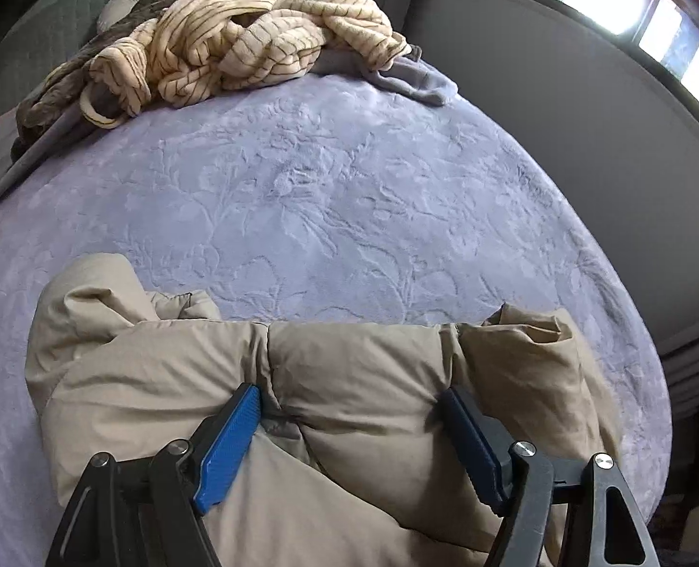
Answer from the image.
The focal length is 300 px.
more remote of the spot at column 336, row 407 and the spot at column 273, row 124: the spot at column 273, row 124
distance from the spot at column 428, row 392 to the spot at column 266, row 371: 0.064 meters
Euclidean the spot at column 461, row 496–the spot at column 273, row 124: 0.377 meters
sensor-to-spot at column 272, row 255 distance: 0.205 meters
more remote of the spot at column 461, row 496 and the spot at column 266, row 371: the spot at column 266, row 371
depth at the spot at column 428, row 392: 0.105 meters
